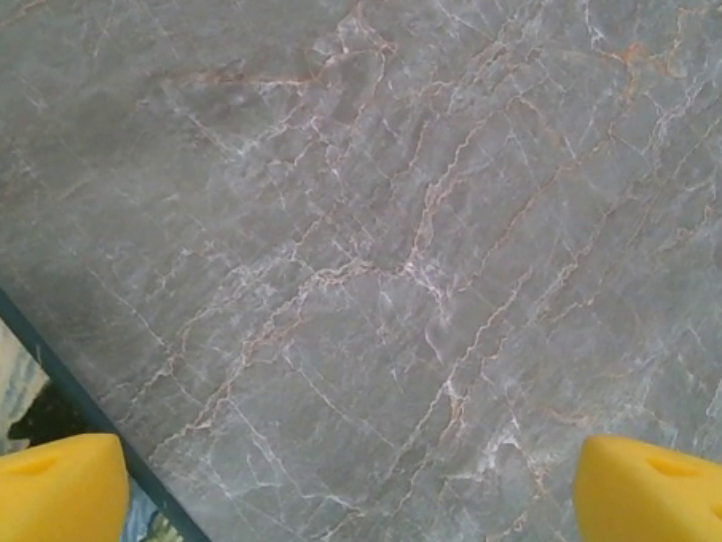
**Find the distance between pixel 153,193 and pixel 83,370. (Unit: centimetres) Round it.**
5 centimetres

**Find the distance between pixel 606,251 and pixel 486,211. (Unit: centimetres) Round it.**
6 centimetres

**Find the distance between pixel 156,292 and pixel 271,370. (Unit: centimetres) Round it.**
4 centimetres

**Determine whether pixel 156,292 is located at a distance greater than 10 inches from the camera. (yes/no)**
no

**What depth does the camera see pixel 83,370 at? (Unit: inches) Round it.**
7 inches

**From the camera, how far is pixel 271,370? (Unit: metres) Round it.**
0.20 metres

